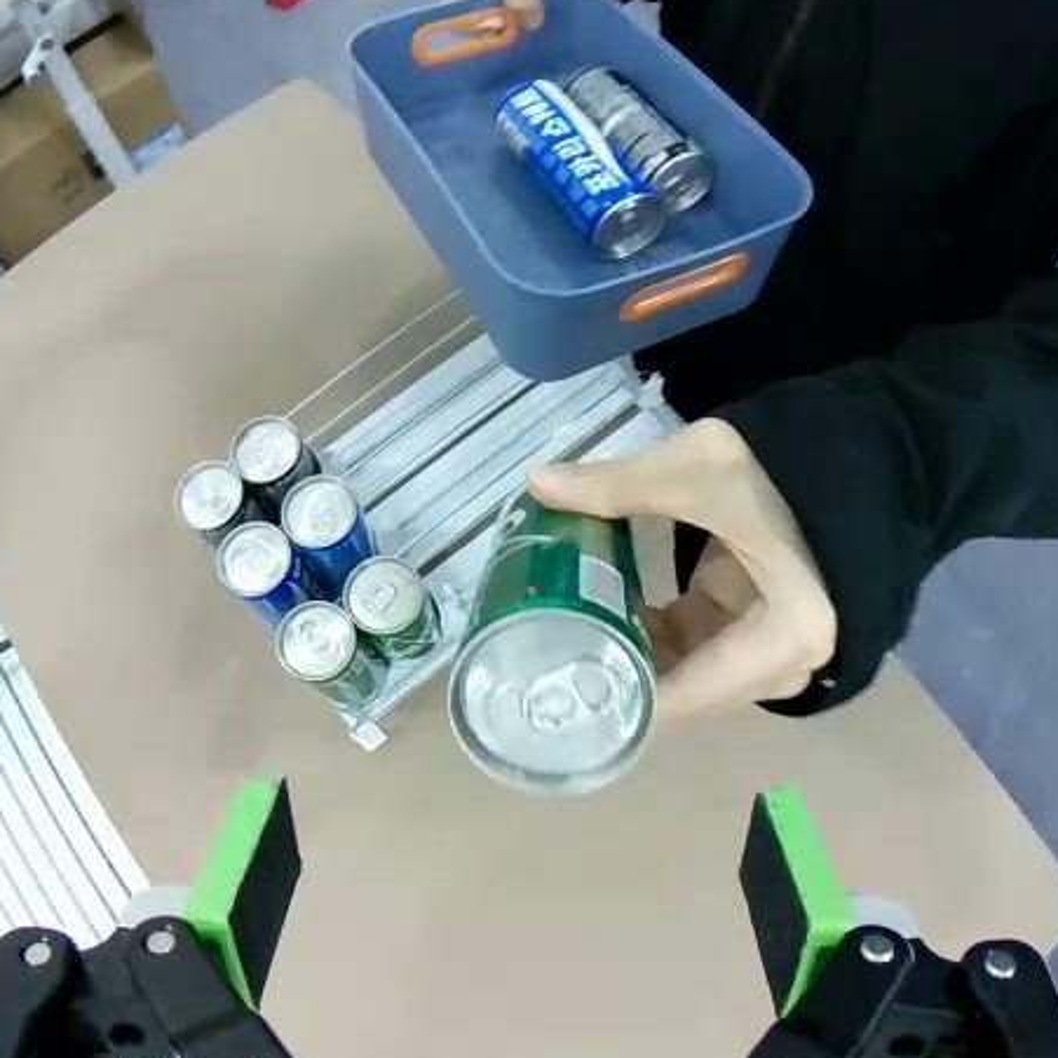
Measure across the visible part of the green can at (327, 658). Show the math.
Actual size ≈ 4.5 cm
Opposite edges: (305, 681), (355, 631)
Size in the image = √((355 - 305)² + (681 - 631)²) = 71 px
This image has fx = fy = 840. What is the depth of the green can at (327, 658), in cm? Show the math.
Depth = focal length · actual size / size in the image = 840 · 4.5 / 71 = 53.2 cm
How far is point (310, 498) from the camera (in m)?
0.56
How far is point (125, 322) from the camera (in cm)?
77.6
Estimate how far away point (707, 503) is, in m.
0.29
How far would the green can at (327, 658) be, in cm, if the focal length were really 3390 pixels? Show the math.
Depth = focal length · actual size / size in the image = 3390 · 4.5 / 71 = 214.9 cm
